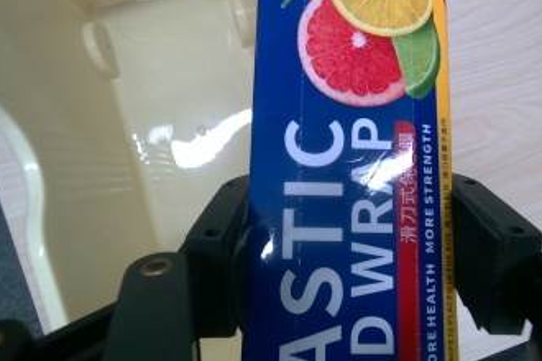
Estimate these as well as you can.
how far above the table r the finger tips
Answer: 25.5 cm
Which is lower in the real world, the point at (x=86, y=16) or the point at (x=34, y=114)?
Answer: The point at (x=86, y=16)
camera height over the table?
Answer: 36.7 cm
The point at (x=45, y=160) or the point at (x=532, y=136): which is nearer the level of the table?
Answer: The point at (x=532, y=136)
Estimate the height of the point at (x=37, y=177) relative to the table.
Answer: 14.2 cm
